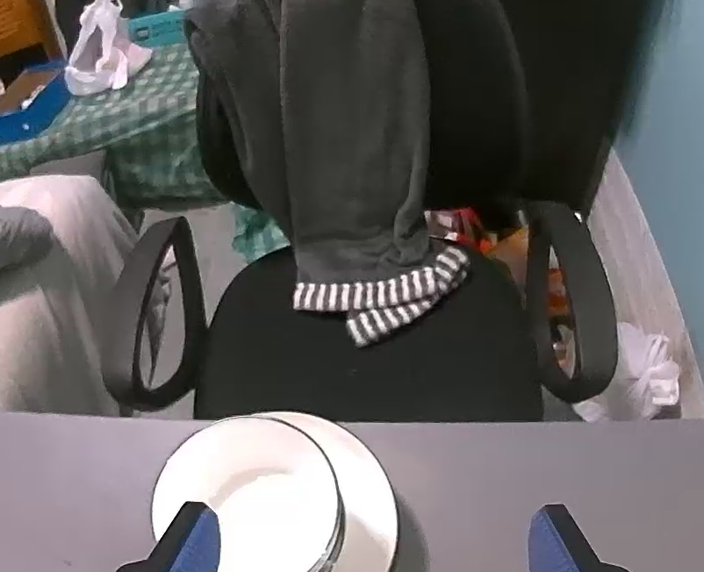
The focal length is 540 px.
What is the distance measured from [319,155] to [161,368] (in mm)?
716

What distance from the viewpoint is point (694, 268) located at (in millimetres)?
709

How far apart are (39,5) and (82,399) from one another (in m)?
1.503

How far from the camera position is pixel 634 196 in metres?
0.913

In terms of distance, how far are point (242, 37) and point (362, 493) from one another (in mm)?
506

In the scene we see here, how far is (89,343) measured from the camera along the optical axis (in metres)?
0.976

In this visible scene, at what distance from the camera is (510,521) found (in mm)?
339

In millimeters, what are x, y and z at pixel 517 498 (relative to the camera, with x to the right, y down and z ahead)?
(117, 147, 348)

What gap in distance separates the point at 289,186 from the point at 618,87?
626 mm

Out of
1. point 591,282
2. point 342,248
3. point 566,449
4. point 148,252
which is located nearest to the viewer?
point 566,449

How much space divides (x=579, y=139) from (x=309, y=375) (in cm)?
70.2

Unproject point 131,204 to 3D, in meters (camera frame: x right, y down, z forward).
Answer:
(-0.631, -0.249, 1.465)

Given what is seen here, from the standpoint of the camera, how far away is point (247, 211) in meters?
1.397

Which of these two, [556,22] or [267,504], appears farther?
[556,22]

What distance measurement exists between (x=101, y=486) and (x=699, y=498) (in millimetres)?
471

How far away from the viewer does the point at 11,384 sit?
761mm

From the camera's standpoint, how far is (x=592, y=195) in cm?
108.8

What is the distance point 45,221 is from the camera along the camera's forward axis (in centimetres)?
85.2

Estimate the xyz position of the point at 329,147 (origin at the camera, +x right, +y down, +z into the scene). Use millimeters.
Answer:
(-29, -176, 674)

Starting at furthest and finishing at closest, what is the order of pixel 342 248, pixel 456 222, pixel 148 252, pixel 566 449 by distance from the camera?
pixel 456 222 → pixel 342 248 → pixel 148 252 → pixel 566 449

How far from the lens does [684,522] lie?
317 millimetres

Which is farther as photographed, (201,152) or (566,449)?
(201,152)

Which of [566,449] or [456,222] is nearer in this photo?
[566,449]
